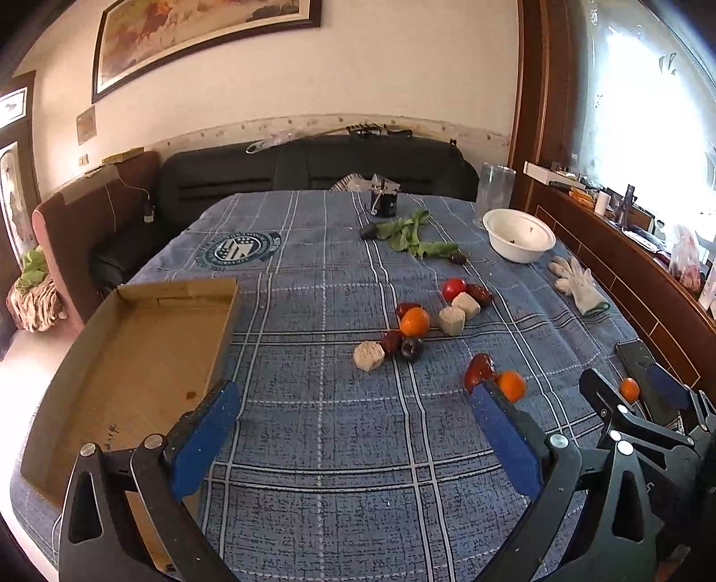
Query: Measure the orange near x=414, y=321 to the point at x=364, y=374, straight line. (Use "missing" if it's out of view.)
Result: 7.4 centimetres
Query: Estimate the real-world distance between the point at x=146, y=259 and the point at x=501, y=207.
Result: 151.6 centimetres
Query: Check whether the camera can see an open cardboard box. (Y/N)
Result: Y
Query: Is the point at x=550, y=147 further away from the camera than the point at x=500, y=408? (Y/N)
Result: Y
